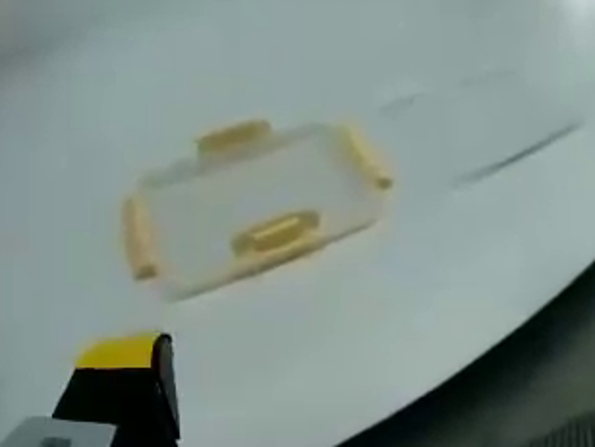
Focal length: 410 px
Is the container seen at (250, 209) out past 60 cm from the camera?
Nope.
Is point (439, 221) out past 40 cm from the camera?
Nope.
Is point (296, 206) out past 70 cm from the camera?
Nope.
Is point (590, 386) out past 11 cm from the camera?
Yep.
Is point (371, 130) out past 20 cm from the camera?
Yep.
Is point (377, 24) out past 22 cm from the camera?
Yep.
